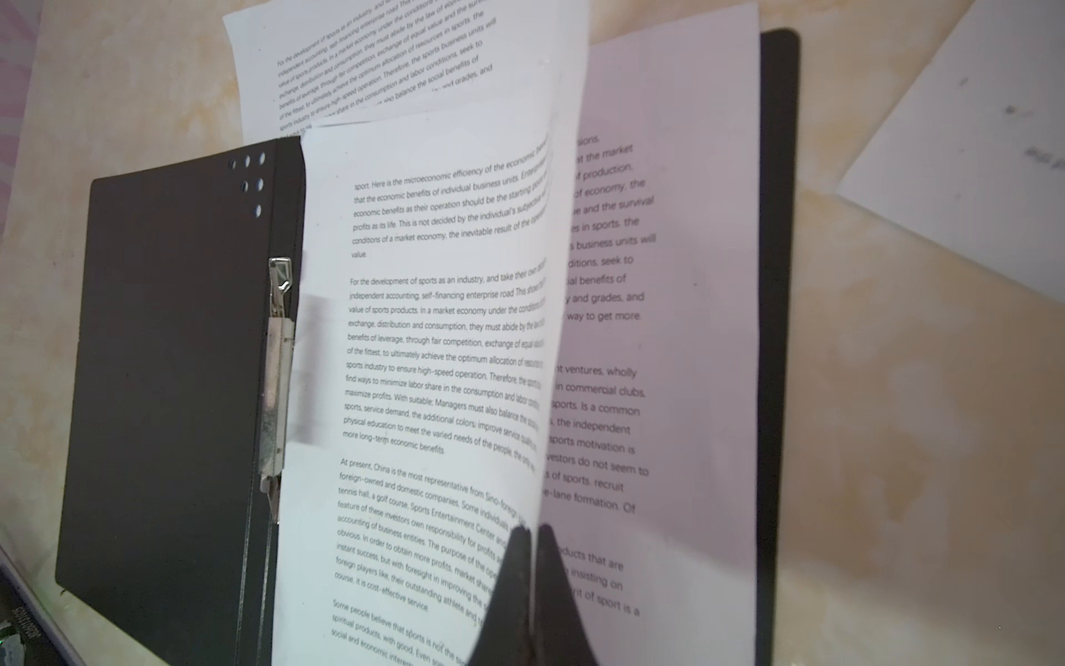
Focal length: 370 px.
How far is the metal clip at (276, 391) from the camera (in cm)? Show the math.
Real size ≈ 12.7 cm
Endpoints: (270, 512), (283, 257)
Apparent size = √((283 − 270)² + (512 − 257)²) = 255 px
Depth = focal length × real size / apparent size = 370 × 12.7 / 255 = 18.4 cm
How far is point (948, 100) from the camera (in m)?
0.11
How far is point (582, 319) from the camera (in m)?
0.14
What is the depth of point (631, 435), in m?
0.13
